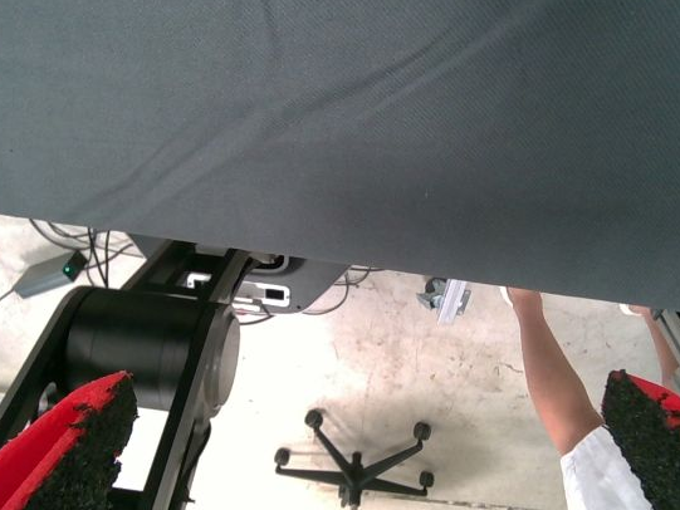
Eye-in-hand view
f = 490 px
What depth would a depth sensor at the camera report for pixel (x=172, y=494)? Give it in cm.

39.1 centimetres.

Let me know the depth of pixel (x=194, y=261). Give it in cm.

75.6 centimetres.

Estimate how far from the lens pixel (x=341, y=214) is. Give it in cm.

18.9 centimetres.

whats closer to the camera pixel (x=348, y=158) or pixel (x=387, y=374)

Pixel (x=348, y=158).

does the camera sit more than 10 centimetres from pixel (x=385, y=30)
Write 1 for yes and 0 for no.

1

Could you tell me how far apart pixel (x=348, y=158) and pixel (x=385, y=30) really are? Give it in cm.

4.4 centimetres.

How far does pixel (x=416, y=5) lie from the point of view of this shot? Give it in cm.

14.2 centimetres.

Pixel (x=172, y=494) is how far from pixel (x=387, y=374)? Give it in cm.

138.3 centimetres.

